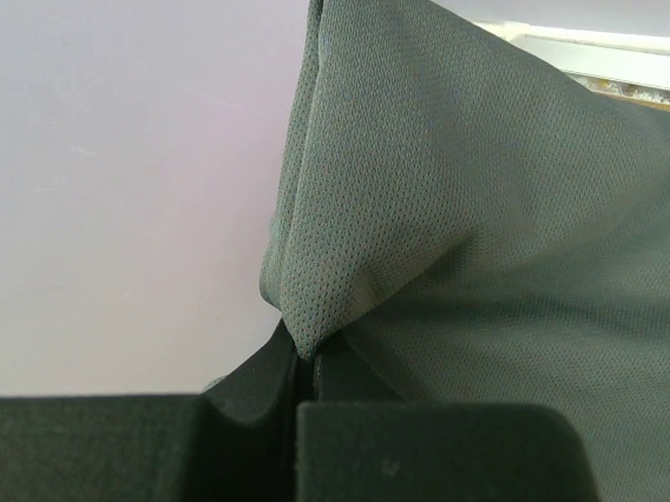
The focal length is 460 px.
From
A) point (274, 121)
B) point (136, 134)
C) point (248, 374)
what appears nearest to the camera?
point (248, 374)

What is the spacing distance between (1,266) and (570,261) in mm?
283

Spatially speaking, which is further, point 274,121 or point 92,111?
point 274,121

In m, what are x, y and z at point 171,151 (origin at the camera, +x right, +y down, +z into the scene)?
(-0.103, -0.063, 0.291)

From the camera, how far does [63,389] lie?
12.10 inches

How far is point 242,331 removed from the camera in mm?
399

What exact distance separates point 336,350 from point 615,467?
14.3cm

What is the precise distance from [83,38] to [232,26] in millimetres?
89

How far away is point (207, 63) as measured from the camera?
0.932ft

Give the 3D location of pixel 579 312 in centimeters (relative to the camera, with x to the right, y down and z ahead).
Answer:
(9.1, 2.3, 17.1)

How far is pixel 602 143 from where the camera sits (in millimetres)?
160

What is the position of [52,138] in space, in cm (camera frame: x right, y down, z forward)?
(-15.0, -6.0, 24.4)

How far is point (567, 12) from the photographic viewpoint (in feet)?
0.997

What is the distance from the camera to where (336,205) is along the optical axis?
104 millimetres

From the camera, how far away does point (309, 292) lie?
0.334ft

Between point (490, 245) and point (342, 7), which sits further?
point (490, 245)

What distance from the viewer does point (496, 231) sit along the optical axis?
0.499 ft

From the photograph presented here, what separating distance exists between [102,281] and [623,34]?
37.1 centimetres

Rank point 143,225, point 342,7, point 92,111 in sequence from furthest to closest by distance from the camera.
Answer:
1. point 143,225
2. point 92,111
3. point 342,7

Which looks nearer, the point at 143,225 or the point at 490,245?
the point at 490,245

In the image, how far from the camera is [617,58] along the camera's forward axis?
29.8 cm

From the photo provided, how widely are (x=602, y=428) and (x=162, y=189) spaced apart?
0.880 ft

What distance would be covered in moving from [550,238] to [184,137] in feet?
0.742
